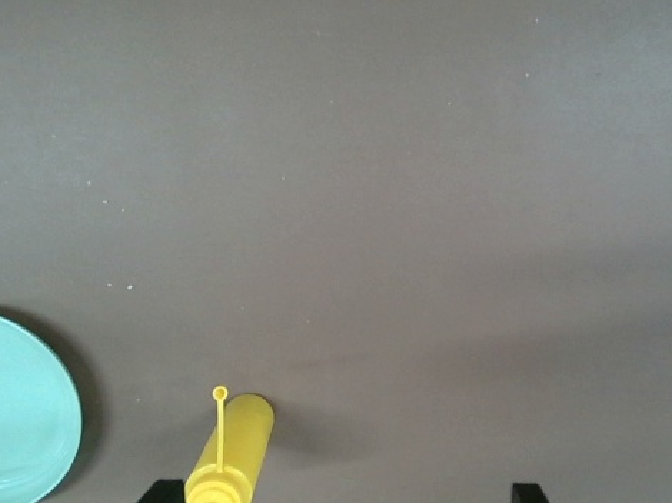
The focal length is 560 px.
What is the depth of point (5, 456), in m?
0.51
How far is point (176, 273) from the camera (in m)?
0.49
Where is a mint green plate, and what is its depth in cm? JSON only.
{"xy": [5, 399], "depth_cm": 50.0}
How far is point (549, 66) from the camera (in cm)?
48.4
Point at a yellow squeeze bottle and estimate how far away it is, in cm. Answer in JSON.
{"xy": [220, 485], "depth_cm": 37.6}
